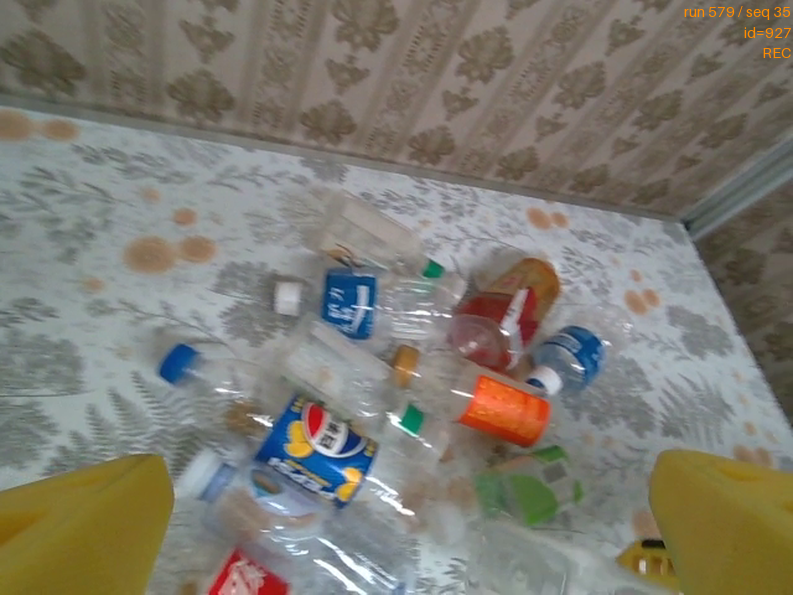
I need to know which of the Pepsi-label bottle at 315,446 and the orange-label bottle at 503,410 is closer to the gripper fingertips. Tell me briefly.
closer: the Pepsi-label bottle
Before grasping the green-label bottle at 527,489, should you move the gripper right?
Yes
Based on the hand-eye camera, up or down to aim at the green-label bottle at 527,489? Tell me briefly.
Camera frame says down.
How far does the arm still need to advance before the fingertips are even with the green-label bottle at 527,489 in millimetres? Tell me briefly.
Estimated 222mm.
